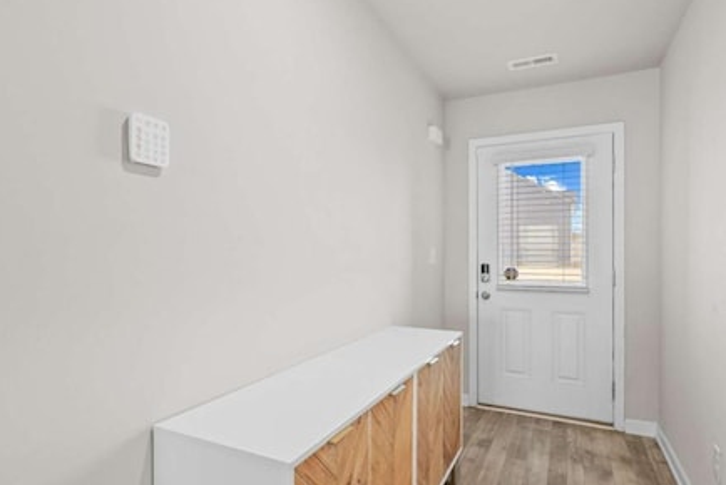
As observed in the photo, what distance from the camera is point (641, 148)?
133 inches

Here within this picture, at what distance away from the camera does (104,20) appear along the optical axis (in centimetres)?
112

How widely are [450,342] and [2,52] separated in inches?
83.6

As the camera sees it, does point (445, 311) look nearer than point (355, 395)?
No

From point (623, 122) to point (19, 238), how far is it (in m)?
3.72

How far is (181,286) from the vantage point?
1.32 m

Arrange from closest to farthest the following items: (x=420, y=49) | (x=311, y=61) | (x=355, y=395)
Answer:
(x=355, y=395), (x=311, y=61), (x=420, y=49)

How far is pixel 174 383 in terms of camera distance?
129 cm

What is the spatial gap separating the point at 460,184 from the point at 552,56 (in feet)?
3.82

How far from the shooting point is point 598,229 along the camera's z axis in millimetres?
3503

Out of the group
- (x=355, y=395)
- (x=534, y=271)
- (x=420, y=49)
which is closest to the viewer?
(x=355, y=395)

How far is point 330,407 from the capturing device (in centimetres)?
140

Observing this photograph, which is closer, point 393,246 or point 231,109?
point 231,109

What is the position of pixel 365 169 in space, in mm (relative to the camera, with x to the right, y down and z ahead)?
(9, -395, 2525)

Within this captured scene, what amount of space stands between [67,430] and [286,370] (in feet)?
2.86

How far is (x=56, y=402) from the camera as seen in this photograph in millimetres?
990

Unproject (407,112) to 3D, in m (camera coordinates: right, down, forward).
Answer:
(0.30, -0.88, 3.19)

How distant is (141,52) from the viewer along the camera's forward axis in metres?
1.21

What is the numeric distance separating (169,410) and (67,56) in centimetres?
94

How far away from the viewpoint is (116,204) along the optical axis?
113 centimetres

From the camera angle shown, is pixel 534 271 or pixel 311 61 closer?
pixel 311 61

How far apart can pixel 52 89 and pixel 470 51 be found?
271 cm

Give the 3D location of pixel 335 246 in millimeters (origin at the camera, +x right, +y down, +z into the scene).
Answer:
(-135, 22, 2190)
